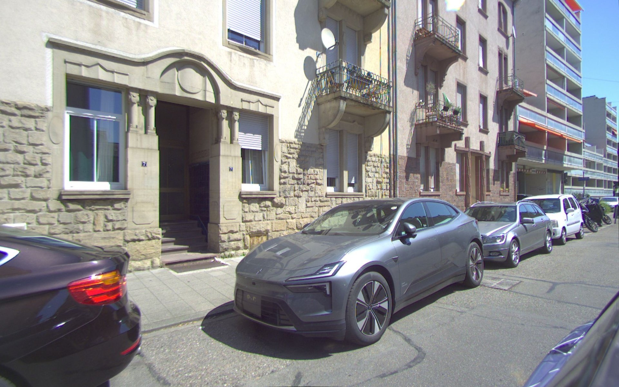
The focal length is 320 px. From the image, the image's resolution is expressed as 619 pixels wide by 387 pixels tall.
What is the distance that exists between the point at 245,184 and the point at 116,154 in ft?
10.0

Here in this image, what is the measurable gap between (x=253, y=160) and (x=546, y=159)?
89.0 feet

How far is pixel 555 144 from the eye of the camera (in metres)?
31.0

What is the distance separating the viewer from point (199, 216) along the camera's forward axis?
9.07 m

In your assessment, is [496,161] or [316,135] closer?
[316,135]

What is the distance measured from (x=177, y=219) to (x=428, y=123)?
10419 millimetres

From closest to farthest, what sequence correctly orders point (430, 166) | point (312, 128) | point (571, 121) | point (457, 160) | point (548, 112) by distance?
1. point (312, 128)
2. point (430, 166)
3. point (457, 160)
4. point (548, 112)
5. point (571, 121)

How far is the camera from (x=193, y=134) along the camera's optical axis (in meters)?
9.13

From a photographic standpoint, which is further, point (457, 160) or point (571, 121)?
point (571, 121)

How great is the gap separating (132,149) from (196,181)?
2.89 metres

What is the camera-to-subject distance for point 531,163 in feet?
94.7

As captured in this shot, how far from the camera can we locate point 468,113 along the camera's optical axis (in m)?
17.5

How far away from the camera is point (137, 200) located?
6518mm

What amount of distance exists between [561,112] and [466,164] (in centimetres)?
2159

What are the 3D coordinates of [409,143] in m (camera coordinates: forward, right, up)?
(13.44, 4.37, 1.88)

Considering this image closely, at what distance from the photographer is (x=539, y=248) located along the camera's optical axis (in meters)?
9.29

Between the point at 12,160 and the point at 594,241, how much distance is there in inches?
602

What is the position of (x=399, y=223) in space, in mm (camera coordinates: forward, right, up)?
(4164, 1229, -417)

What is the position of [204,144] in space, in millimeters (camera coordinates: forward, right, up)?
(8533, -2680, 1163)

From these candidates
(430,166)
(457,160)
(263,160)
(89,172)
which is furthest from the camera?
(457,160)

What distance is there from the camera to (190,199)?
9.22 metres

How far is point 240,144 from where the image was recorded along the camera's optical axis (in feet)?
26.6
